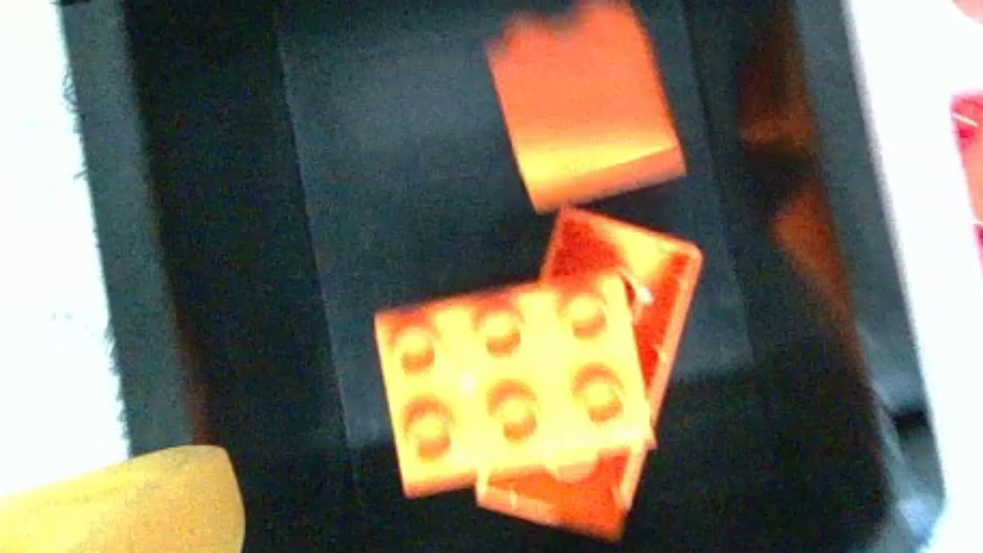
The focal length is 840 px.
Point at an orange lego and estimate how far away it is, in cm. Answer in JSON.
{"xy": [508, 381], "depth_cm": 15.9}
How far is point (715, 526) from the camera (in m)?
0.19
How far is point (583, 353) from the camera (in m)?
0.16
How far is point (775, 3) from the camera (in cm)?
14.1
